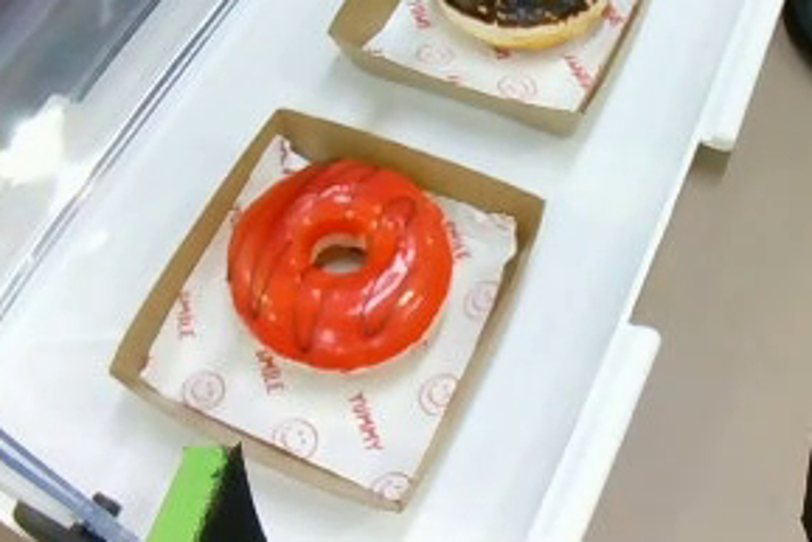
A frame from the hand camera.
Input: Would you mind estimating how wide the red-glazed donut is? Answer in inches.
Output: About 3.6 inches
